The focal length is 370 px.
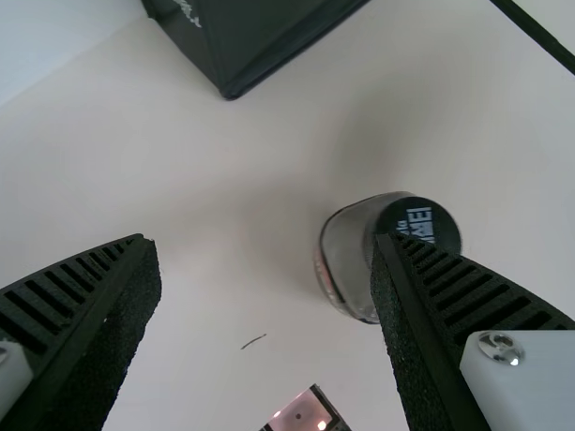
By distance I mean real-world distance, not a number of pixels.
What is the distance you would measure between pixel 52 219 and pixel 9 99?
129 millimetres

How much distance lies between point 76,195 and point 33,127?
0.268 feet

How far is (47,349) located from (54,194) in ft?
0.99

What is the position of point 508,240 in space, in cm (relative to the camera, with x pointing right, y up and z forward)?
(19.4, -2.2, 31.7)

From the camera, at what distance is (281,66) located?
35.0 cm

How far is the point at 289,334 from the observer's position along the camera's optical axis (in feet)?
0.98

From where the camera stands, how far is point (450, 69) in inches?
13.86

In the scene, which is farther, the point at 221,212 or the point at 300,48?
the point at 300,48

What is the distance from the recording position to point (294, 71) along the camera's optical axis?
35.2cm

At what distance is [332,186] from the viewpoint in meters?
0.33

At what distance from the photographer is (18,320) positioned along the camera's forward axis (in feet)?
0.25

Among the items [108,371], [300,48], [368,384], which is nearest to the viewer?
[108,371]

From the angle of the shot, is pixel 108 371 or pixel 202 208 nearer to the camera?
pixel 108 371

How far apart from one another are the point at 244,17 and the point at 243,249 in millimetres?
186

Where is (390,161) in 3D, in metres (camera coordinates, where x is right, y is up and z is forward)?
(0.094, 0.049, 0.332)

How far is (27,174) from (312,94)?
27.2 cm

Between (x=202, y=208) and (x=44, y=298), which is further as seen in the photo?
(x=202, y=208)

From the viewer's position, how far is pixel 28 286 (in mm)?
88

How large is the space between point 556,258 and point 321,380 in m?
0.23

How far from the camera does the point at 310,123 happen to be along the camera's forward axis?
0.34 meters

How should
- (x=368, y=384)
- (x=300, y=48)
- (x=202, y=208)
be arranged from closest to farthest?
1. (x=368, y=384)
2. (x=202, y=208)
3. (x=300, y=48)

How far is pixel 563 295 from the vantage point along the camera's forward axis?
30.7 cm

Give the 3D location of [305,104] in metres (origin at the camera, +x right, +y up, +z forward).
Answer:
(0.017, 0.105, 0.344)
